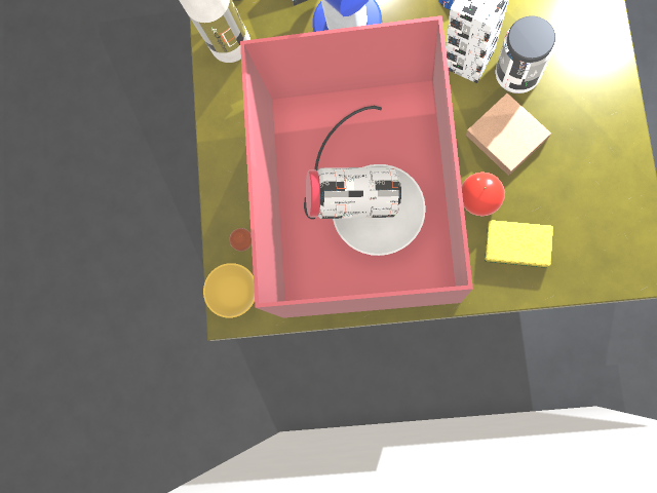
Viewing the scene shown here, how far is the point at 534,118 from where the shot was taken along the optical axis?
113.9cm

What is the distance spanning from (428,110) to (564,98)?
23.2cm

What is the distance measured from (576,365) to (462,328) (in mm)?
296

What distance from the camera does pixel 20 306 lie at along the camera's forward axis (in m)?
1.910

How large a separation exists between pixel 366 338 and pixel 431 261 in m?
0.679

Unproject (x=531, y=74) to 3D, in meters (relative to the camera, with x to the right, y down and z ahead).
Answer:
(0.328, -0.278, 1.098)

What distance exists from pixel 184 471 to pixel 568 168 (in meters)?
1.240

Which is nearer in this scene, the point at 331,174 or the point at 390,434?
the point at 331,174

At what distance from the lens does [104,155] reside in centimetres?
195.8

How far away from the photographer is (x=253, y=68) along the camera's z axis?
1.068 metres

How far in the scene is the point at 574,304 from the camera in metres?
1.110

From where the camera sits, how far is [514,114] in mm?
1144

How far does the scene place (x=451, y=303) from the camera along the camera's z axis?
112.6 cm

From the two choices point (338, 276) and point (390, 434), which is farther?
point (390, 434)

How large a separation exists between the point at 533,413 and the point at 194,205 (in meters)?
1.046

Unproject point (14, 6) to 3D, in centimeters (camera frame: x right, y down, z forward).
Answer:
(-95.9, -73.3, 207.5)

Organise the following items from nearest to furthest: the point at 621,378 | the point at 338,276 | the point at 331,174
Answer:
the point at 331,174, the point at 338,276, the point at 621,378

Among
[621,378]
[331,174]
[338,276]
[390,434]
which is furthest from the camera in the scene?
[621,378]

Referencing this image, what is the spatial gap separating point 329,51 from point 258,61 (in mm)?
113

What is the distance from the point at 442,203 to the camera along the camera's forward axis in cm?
115.9

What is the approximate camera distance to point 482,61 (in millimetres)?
1105

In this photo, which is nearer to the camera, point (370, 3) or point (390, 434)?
point (370, 3)

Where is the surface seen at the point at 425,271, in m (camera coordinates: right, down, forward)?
(0.163, 0.042, 1.143)
